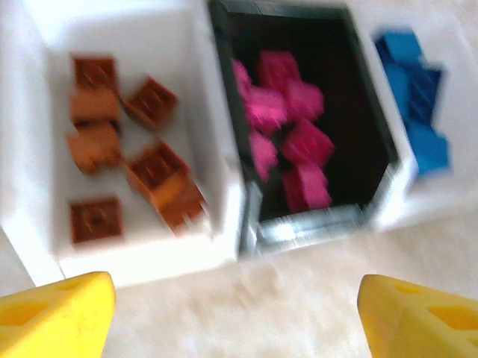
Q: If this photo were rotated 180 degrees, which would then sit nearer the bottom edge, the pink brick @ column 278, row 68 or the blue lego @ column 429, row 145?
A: The pink brick.
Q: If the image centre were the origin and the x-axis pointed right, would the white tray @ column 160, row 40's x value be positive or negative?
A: Negative.
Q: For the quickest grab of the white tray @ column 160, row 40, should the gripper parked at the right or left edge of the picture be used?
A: Left.
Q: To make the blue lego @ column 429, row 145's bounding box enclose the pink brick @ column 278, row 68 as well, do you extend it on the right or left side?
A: Left.
